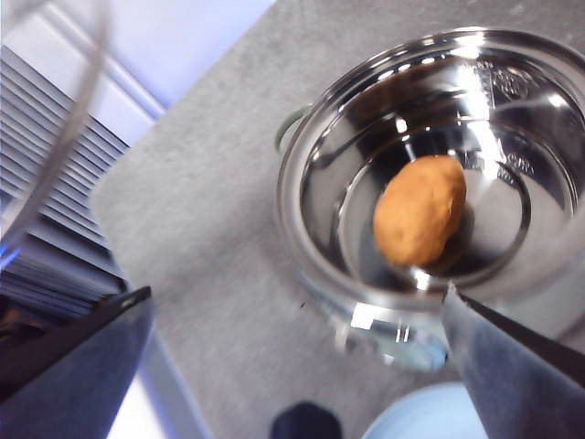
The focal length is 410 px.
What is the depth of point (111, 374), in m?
0.103
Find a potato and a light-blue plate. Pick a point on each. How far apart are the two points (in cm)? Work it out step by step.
Potato: pixel (419, 209), depth ≈ 31.0 cm
Light-blue plate: pixel (435, 412), depth ≈ 32.0 cm
Gap in the image plane ≈ 15.7 cm
Depth gap = 32.0 - 31.0 = 1.0 cm
Distance = √(gap in the image plane² + depth gap²) = √(15.7² + 1.0²) = 15.7 cm
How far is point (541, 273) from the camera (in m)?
0.223
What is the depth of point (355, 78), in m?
0.356
